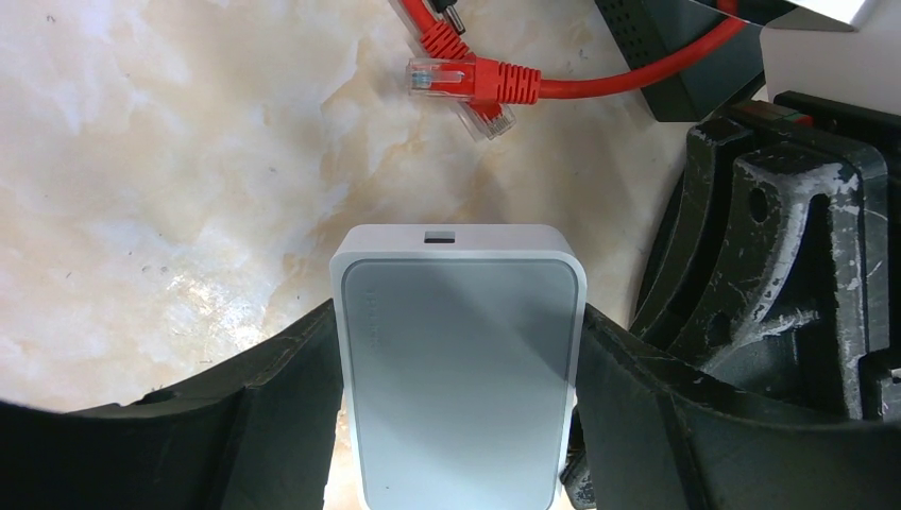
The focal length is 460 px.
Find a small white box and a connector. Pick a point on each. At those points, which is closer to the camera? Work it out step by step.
Small white box: at (461, 294), depth ≈ 12.4 cm
Connector: at (479, 80), depth ≈ 14.6 cm
Depths: 12.4 < 14.6
Closer: small white box
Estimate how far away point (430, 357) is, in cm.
13.1
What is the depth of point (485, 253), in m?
0.121
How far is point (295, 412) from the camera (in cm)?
9.9
